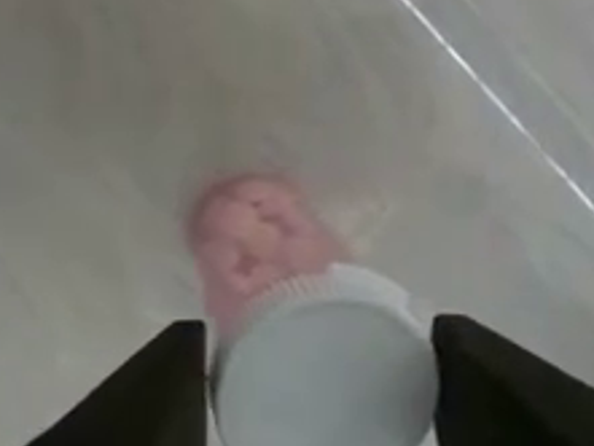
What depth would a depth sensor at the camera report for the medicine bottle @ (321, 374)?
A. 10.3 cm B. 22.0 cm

A

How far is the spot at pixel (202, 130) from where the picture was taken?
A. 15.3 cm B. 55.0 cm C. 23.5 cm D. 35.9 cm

A

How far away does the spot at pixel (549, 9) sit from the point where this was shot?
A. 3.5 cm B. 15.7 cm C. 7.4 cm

B

